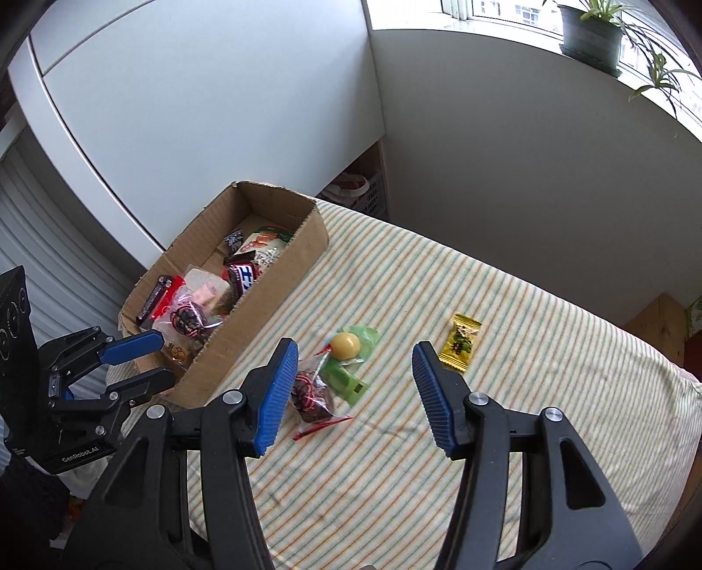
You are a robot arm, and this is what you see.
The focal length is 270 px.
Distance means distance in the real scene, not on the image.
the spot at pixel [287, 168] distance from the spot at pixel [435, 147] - 39.2 cm
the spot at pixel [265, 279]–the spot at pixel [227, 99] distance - 30.9 cm
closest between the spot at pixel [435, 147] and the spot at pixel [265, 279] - the spot at pixel [265, 279]
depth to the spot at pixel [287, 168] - 48.8 cm
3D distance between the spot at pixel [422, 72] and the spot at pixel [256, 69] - 36.9 cm
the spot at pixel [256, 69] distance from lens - 32.4 cm
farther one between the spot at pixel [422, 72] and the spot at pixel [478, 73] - the spot at pixel [422, 72]
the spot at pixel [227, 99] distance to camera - 31.7 cm
